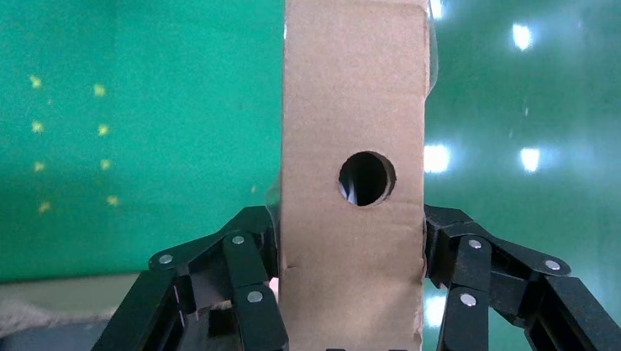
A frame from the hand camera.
Depth estimate for the point at (495, 46), please.
77.9 cm
What's the range from the camera to the point at (507, 188)?
76.8 cm
Need depth of the point at (576, 205) from the camera.
81.9 cm
